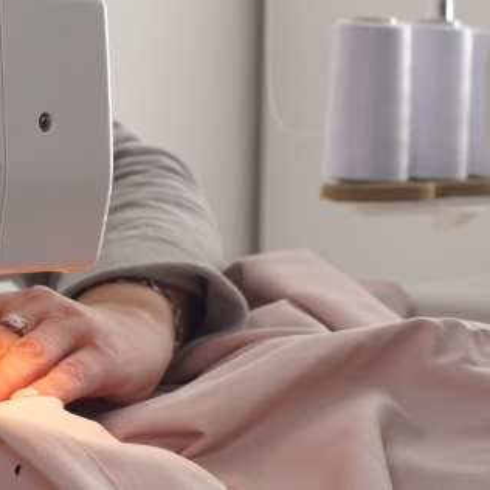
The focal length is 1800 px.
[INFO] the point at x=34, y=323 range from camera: 33.8 in
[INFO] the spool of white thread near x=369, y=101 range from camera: 56.5 in
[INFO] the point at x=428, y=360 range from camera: 30.7 in
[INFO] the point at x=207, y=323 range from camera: 37.2 in
